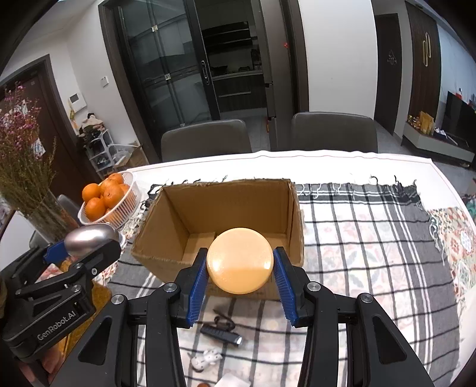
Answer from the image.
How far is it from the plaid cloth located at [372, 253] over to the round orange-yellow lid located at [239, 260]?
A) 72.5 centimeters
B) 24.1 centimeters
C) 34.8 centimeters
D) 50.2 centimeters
C)
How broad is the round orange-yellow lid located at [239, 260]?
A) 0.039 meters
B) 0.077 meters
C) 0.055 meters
A)
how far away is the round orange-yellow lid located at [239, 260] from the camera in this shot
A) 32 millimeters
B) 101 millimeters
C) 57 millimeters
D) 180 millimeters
B)
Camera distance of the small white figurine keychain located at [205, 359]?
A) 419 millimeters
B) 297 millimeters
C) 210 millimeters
C)
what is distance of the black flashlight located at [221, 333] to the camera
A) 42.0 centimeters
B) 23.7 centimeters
B)
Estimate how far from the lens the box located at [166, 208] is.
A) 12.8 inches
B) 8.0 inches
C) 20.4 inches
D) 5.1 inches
A)
